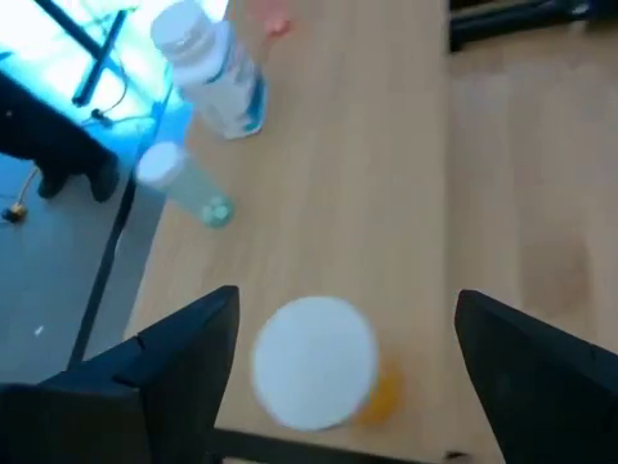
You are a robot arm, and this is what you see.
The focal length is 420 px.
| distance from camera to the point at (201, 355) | 7.8 centimeters |
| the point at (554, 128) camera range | 36.7 centimeters |
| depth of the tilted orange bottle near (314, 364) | 14.2 centimeters |
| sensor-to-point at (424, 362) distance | 19.2 centimeters |
